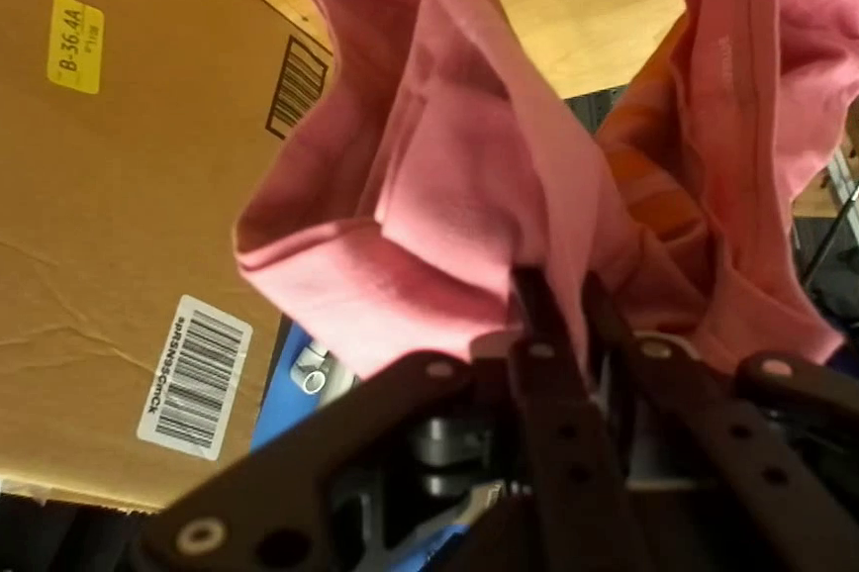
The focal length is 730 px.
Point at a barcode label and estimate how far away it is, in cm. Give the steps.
Position in the image: (196, 378)
Edges: (175, 451), (218, 309)
Apparent size = √((218 - 175)² + (451 - 309)²) = 148 px
Actual size ≈ 7.6 cm
Distance from the camera = focal length · actual size / apparent size = 730 · 7.6 / 148 = 37.5 cm
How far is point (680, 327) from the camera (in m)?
0.176
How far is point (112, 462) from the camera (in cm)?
33.7
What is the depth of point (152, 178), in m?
0.383
